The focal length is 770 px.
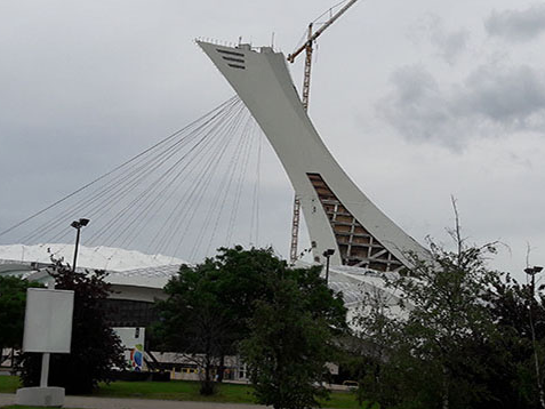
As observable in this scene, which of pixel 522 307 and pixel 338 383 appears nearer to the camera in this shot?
pixel 522 307

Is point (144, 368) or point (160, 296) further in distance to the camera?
point (160, 296)

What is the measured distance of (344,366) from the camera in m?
25.5

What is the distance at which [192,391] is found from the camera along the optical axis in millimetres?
36033

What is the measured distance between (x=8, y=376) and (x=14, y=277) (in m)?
24.4

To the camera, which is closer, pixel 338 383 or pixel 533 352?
pixel 533 352

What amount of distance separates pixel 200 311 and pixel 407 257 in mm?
16933

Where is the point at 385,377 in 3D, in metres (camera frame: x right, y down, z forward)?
(3.02, 4.63, 20.56)

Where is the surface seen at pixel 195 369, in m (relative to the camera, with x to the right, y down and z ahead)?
(-5.44, 11.75, 54.77)

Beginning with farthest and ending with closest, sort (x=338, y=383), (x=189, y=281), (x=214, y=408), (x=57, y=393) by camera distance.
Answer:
(x=338, y=383) > (x=189, y=281) > (x=214, y=408) > (x=57, y=393)

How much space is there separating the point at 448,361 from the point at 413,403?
1.36 metres

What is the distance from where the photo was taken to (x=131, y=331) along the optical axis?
4423 centimetres

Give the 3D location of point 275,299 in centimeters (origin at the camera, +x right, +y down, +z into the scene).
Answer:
(10, 283, 2289)

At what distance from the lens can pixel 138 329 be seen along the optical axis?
45355 mm

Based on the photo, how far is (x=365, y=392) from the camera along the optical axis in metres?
24.6

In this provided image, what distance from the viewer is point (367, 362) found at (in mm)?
25482

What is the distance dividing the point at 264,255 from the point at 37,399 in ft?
88.8

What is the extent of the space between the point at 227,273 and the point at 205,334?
427 inches

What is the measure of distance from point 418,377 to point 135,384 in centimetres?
2405

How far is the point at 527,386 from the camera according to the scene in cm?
2832

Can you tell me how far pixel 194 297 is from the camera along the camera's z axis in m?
45.0

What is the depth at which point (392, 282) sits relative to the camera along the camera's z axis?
2061 centimetres

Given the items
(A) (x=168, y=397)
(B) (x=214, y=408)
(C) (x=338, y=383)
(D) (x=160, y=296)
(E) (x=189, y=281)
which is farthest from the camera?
(D) (x=160, y=296)
